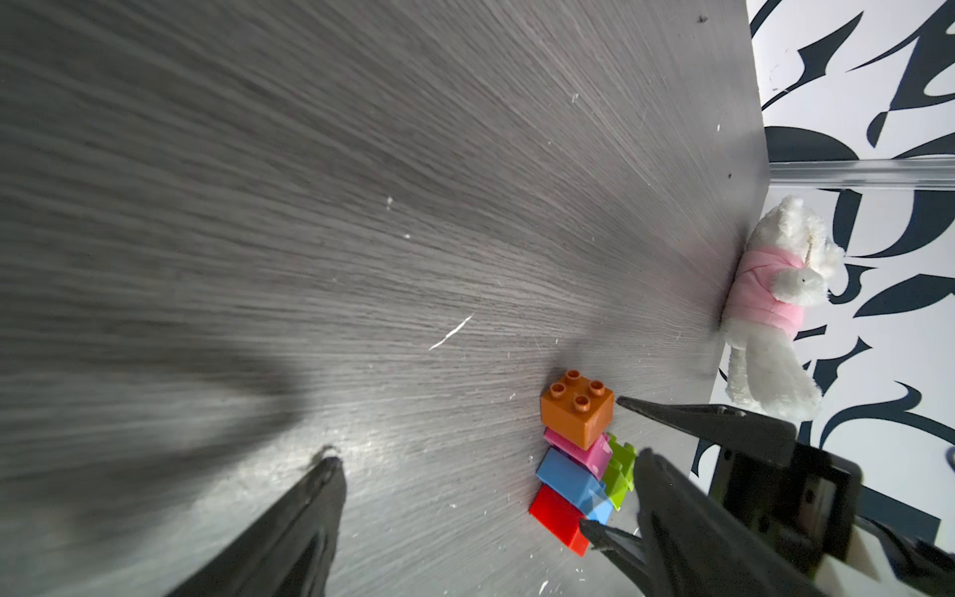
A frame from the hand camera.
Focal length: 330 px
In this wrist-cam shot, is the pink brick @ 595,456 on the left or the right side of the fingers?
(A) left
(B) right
(B) right
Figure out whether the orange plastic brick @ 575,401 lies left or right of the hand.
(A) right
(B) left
(A) right
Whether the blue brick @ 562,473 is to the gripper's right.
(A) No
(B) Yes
(B) Yes
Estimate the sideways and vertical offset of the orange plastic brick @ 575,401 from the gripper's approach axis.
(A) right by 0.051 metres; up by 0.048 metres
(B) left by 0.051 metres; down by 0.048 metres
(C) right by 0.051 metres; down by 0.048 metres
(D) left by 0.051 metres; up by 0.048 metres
(C) right by 0.051 metres; down by 0.048 metres
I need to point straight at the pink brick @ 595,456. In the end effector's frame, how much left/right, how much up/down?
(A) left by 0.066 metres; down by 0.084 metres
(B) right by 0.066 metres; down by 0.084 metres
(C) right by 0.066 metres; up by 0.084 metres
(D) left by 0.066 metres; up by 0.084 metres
(B) right by 0.066 metres; down by 0.084 metres
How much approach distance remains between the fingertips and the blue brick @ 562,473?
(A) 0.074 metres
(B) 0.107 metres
(A) 0.074 metres
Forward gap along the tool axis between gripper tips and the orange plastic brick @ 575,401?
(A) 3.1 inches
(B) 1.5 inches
(A) 3.1 inches
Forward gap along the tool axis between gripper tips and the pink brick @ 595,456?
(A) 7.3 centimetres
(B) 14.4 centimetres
(A) 7.3 centimetres
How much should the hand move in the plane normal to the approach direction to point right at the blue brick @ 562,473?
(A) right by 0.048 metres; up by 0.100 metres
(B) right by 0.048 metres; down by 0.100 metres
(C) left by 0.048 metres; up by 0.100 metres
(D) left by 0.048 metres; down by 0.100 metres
(B) right by 0.048 metres; down by 0.100 metres
